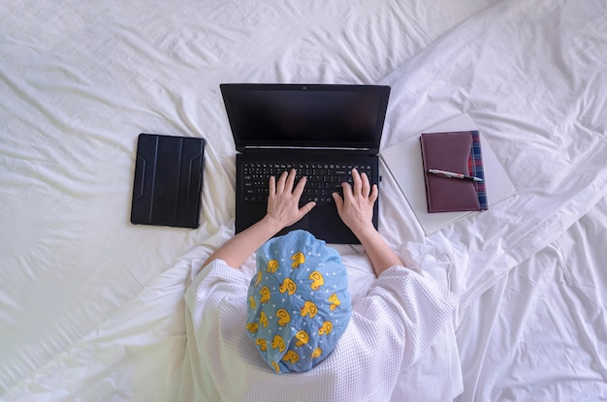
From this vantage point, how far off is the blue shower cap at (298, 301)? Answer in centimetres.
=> Its depth is about 109.6 centimetres.
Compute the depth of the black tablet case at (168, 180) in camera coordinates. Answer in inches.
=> Close to 62.6 inches.
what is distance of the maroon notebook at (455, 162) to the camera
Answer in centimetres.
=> 155.5 centimetres from the camera.
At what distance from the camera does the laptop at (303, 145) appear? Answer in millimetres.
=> It's about 1550 millimetres away.
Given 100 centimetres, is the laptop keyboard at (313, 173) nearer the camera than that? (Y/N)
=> N
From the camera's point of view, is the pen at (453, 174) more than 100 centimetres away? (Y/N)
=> Y
